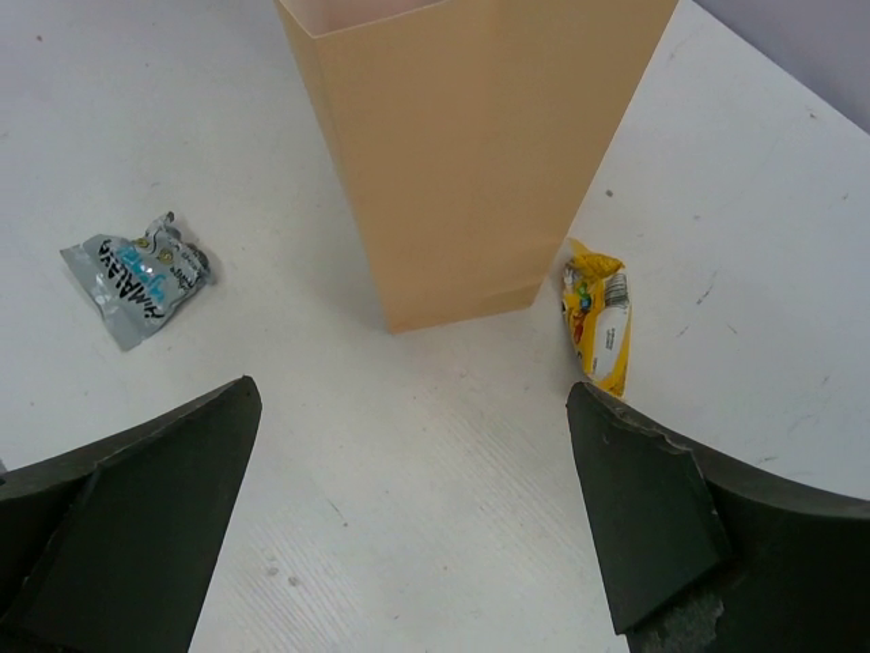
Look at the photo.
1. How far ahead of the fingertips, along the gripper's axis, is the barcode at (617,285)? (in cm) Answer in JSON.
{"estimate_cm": 18.1}
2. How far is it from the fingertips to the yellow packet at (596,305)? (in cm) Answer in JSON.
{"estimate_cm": 26.6}
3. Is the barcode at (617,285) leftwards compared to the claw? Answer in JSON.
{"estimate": false}
